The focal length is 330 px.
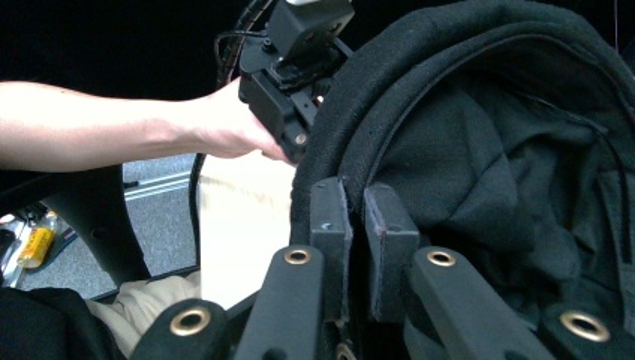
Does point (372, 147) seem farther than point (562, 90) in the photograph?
No

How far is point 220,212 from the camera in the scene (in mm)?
358

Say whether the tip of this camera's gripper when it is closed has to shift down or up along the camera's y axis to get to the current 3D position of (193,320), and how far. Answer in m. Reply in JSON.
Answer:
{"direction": "down", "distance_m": 0.017}

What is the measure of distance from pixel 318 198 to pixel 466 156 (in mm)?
61

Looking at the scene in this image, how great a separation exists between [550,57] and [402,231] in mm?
113

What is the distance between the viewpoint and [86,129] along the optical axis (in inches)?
11.30

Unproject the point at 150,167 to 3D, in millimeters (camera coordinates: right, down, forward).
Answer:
(-737, -55, 1436)

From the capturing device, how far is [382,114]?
9.3 cm

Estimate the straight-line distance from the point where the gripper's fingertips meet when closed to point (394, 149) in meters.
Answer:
0.024

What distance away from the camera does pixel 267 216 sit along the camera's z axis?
0.348 metres

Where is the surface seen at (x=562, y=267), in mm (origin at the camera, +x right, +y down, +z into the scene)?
(122, 44, 160)

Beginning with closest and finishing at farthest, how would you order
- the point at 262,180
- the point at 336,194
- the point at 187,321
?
the point at 187,321, the point at 336,194, the point at 262,180

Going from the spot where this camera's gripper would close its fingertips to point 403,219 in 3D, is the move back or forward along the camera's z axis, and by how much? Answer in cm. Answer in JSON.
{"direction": "back", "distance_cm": 3.8}

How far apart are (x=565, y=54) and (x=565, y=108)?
45mm

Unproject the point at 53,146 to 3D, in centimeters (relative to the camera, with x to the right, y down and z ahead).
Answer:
(-24.1, -3.0, 29.5)

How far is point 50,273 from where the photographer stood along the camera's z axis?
1.133m

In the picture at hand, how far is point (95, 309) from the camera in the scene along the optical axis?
0.378 meters

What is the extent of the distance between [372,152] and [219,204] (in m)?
0.302

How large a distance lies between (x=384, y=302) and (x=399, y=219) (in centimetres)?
1.9

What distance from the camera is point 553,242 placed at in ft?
0.534

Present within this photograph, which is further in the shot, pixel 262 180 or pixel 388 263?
pixel 262 180

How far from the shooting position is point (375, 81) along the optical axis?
96mm

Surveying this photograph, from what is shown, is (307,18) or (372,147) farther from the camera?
(307,18)

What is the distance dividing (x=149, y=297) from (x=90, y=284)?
0.912 m

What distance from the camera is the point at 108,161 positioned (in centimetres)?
31.1

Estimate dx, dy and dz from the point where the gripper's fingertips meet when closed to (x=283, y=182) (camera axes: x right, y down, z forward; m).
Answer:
(-0.047, -0.004, 0.265)

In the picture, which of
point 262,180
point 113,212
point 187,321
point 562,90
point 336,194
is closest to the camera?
point 187,321
